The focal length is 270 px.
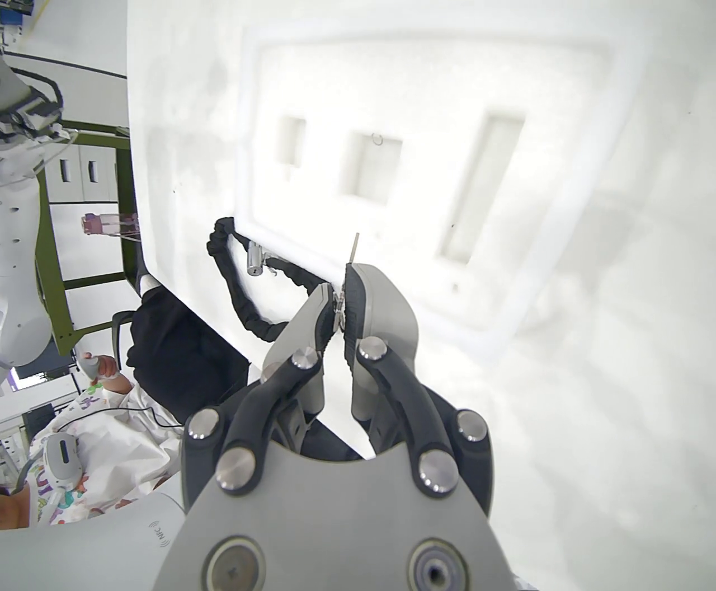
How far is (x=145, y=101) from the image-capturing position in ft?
1.502

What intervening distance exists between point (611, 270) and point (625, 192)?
0.163 ft

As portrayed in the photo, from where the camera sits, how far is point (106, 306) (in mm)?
3191

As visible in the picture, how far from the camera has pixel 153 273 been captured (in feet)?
2.062

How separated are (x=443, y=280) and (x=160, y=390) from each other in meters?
0.657

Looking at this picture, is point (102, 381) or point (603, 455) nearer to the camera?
point (603, 455)

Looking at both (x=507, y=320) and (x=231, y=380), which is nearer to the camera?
(x=507, y=320)

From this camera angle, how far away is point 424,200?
7.62 inches

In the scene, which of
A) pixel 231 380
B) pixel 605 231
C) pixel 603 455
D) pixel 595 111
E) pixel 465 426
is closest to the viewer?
pixel 465 426

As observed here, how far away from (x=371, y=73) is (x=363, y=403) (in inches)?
8.86

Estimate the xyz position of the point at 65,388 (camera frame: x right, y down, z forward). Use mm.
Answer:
(-5739, 2102, 4938)

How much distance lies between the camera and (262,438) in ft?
0.204

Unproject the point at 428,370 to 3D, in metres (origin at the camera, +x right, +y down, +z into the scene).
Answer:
(0.079, 0.087, 0.267)

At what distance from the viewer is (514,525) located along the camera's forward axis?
24.5 centimetres

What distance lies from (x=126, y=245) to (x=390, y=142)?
4.456ft

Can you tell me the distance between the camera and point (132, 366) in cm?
54.3

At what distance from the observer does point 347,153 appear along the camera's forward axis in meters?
0.220

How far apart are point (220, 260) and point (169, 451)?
668mm

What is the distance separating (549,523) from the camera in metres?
0.223

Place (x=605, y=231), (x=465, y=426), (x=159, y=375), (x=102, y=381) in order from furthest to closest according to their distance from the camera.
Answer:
1. (x=102, y=381)
2. (x=159, y=375)
3. (x=605, y=231)
4. (x=465, y=426)

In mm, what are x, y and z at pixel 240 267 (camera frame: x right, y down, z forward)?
(-168, -27, 405)

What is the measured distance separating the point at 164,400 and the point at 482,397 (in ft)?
2.206

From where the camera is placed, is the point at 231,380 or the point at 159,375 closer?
the point at 159,375
